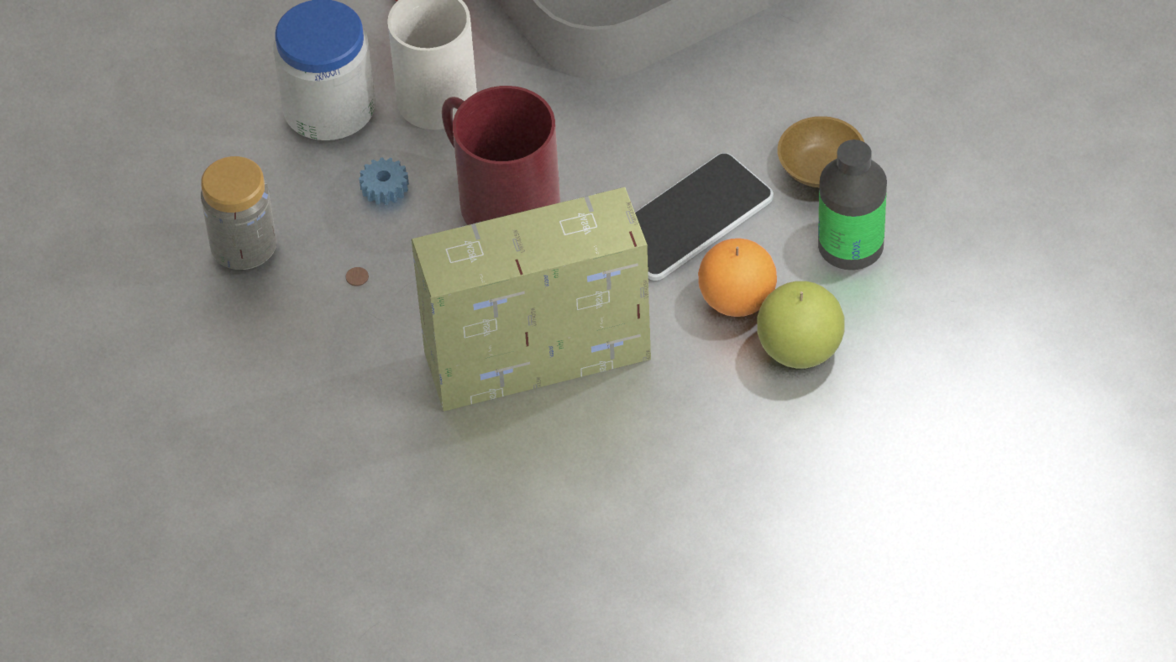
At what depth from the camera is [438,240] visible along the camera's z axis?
3.086m

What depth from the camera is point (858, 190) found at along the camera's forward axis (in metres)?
3.183

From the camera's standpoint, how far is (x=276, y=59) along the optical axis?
331.4cm

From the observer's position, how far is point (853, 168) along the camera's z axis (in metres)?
3.168

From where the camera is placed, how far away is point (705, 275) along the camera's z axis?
3.199 metres

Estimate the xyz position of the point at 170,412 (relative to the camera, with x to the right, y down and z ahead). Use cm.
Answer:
(-36.4, 7.1, 319.0)

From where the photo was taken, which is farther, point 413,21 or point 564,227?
point 413,21

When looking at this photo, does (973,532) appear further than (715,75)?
No

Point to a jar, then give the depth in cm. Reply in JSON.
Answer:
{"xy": [323, 70], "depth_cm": 329.1}

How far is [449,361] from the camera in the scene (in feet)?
10.257

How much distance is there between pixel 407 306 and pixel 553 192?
167 millimetres

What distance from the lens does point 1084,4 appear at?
3.440 m

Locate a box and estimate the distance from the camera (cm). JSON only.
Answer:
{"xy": [533, 298], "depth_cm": 309.1}

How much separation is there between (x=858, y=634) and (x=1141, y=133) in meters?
0.605

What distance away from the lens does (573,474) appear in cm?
313.6

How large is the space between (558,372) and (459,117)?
9.83 inches

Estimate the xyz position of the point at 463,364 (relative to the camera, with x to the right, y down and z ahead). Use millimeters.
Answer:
(-107, 28, 3134)

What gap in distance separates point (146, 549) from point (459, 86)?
537 mm
